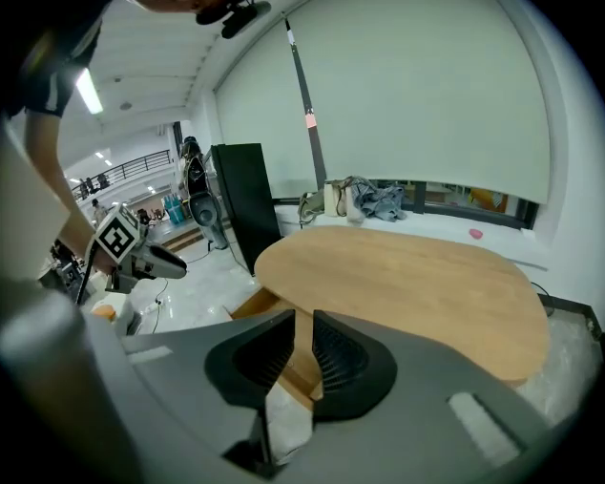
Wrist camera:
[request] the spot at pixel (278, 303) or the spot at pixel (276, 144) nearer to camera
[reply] That's the spot at pixel (278, 303).
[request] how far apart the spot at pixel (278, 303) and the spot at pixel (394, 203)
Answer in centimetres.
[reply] About 88.3 centimetres, straight-line.
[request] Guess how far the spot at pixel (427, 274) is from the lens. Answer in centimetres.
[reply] Maybe 31.5 centimetres.
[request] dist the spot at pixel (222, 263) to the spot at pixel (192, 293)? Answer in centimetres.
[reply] That's roughly 47.8 centimetres.
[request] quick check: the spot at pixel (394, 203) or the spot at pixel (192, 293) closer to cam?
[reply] Closer: the spot at pixel (394, 203)
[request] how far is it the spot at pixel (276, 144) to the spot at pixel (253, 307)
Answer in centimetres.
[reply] 154.5 centimetres
